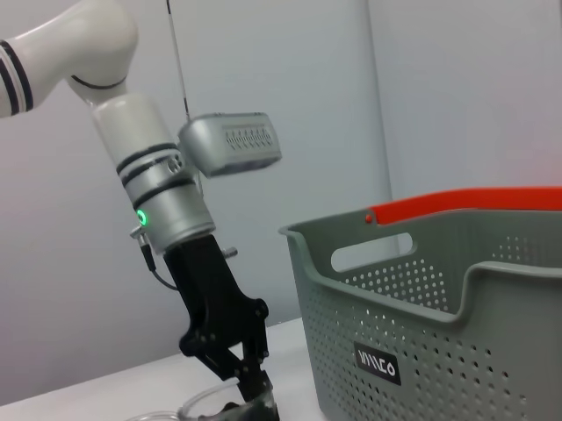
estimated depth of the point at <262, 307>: 0.502 meters
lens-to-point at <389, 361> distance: 0.375 meters
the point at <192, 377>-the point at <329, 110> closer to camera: the point at <192, 377>
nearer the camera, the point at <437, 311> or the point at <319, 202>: the point at <437, 311>
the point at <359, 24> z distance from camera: 0.906 meters
